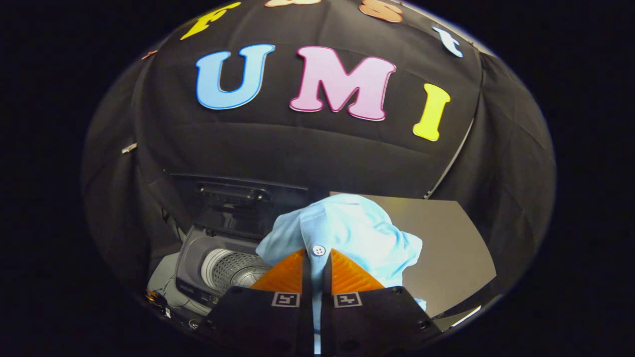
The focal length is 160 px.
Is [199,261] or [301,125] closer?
[199,261]

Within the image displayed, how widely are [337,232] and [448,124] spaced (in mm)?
819

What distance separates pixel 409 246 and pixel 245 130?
2.074 ft

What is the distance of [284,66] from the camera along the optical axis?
1.392 feet

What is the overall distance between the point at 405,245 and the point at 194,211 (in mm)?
492

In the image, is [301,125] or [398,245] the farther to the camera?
[301,125]

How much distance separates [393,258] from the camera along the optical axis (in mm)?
121

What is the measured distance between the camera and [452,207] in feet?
1.079

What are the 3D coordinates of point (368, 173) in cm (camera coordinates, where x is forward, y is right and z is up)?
(72.1, 23.1, 2.6)

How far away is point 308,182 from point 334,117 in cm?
34.5

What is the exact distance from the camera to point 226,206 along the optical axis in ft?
1.112

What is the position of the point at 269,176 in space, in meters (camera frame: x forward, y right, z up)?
(0.698, -0.210, 0.012)

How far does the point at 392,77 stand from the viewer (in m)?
0.453

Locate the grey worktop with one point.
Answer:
[457,248]

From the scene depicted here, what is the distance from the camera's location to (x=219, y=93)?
450mm

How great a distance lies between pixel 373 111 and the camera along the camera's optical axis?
0.545m

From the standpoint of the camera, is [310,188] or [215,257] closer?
[215,257]

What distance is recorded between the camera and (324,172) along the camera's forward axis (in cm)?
70.5
